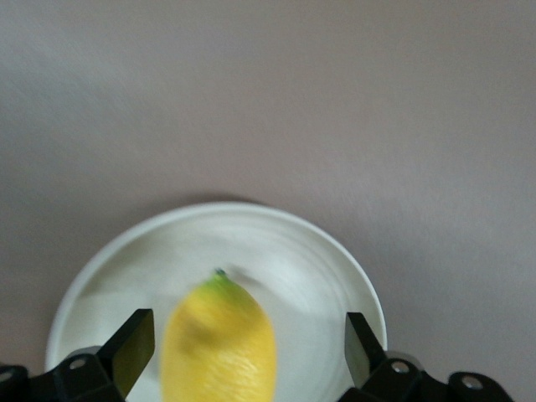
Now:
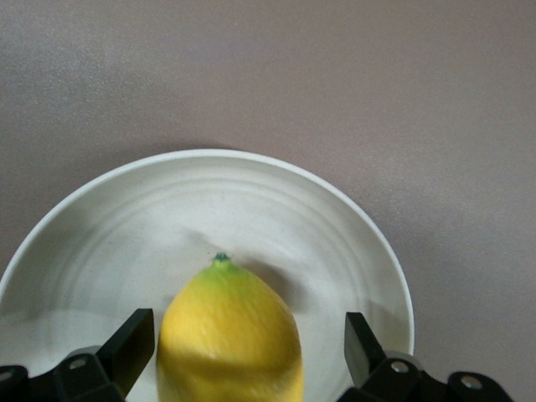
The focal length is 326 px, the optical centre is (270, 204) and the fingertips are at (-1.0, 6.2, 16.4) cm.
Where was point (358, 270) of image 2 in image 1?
[339, 286]
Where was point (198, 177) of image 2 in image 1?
[211, 223]
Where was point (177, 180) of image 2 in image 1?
[193, 225]
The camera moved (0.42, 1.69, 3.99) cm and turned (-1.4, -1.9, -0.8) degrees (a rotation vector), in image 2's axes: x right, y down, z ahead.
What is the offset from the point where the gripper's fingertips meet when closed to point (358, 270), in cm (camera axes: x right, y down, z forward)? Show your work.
In image 1: (339, 286)
Lens distortion: small
With the camera's turn undone = (339, 286) rotated by (1.4, 1.9, 0.8) degrees = (349, 279)
Parallax in x = 349 - 358 = -9 px, too small to triangulate
Estimated depth ≈ 16.5 cm
Right of the camera = (x - centre x) · depth / focal length = (358 - 270) · 16.5 / 326 = 4.5 cm
Down from the camera = (y - centre y) · depth / focal length = (270 - 204) · 16.5 / 326 = 3.3 cm
Offset = (right, down, depth) - fingertips = (4.5, 3.3, 16.5) - (-1.0, 6.2, 16.4) = (5.5, -2.9, 0.1) cm
Between the fingers? no
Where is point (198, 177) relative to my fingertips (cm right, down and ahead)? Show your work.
In image 1: (211, 223)
Lens distortion: small
With the camera's turn undone = (211, 223) rotated by (1.4, 1.9, 0.8) degrees = (222, 214)
Parallax in y = 214 - 177 = 37 px
Pixels from centre = 214 - 204 = 10 px
Depth = (focal length · move down - pixels from centre · move ahead) / parallax = (326 · 1.69 - 10 · 3.99) / 37 = (550.94 - 39.9) / 37 = 511.04 / 37 = 13.8 cm
Right of the camera = (x - centre x) · depth / focal length = (198 - 270) · 13.8 / 326 = -3.0 cm
Down from the camera = (y - centre y) · depth / focal length = (177 - 204) · 13.8 / 326 = -1.1 cm
Offset = (right, down, depth) - fingertips = (-3.0, -1.1, 13.8) - (-1.0, 6.2, 16.4) = (-2.0, -7.3, -2.6) cm
Between the fingers? no
